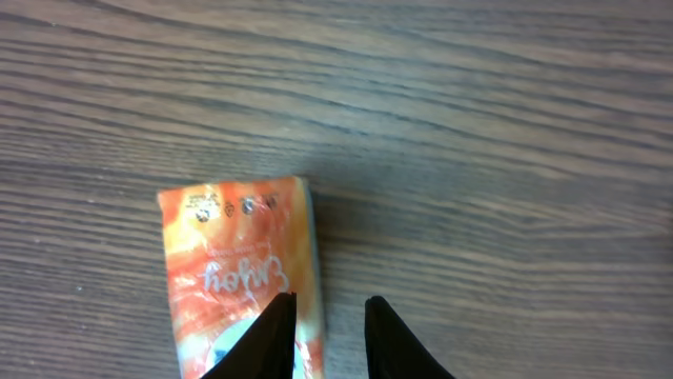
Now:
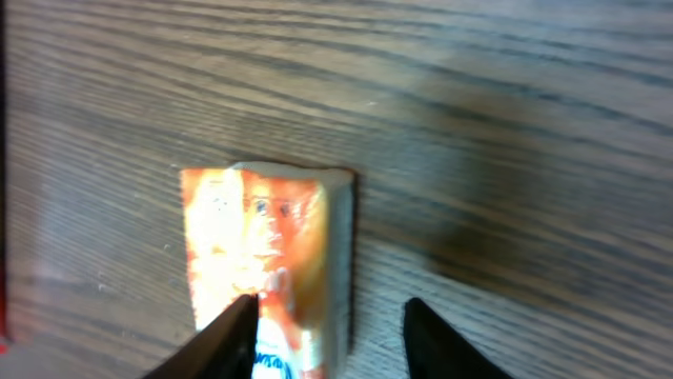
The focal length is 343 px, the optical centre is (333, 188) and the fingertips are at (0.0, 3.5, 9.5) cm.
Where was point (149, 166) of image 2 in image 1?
[58, 206]
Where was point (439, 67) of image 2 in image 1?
[332, 102]
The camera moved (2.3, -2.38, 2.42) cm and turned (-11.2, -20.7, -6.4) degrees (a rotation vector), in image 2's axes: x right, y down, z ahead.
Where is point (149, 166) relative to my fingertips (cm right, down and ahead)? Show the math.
In image 1: (58, 206)
Lens distortion: small
With the camera's turn undone = (58, 206) rotated by (11.2, 20.7, 6.4) degrees = (222, 121)
Disparity in x = 222 − 149 = 73 px
Pixels from centre = 222 − 333 = -111 px
Depth = (focal length × move right − pixels from centre × move ahead) / disparity = (343 × 2.3 − (-111) × 2.42) / 73 = (788.9 − (-268.62)) / 73 = 1057.52 / 73 = 14.5 cm
Right of the camera = (x − centre x) × depth / focal length = (149 − 333) × 14.5 / 343 = -7.8 cm
Down from the camera = (y − centre y) × depth / focal length = (166 − 188) × 14.5 / 343 = -0.9 cm
From the fingertips = (right, down, depth) − fingertips = (-7.8, -0.9, 14.5) − (0.0, 3.5, 9.5) = (-7.8, -4.4, 5.0) cm
If I closed now, would that point be between the fingertips? no
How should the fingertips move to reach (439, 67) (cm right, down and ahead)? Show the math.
In image 1: (332, 102)
Lens distortion: small
With the camera's turn undone = (332, 102) rotated by (11.2, 20.7, 6.4) degrees = (482, 24)
Disparity in x = 482 − 439 = 43 px
Pixels from centre = 482 − 333 = 149 px
Depth = (focal length × move right − pixels from centre × move ahead) / disparity = (343 × 2.3 − 149 × 2.42) / 43 = (788.9 − 360.58) / 43 = 428.32 / 43 = 10.0 cm
Right of the camera = (x − centre x) × depth / focal length = (439 − 333) × 10.0 / 343 = 3.1 cm
Down from the camera = (y − centre y) × depth / focal length = (67 − 188) × 10.0 / 343 = -3.5 cm
From the fingertips = (right, down, depth) − fingertips = (3.1, -3.5, 10.0) − (0.0, 3.5, 9.5) = (3.1, -7.0, 0.5) cm
If I closed now, would that point be between the fingertips? no
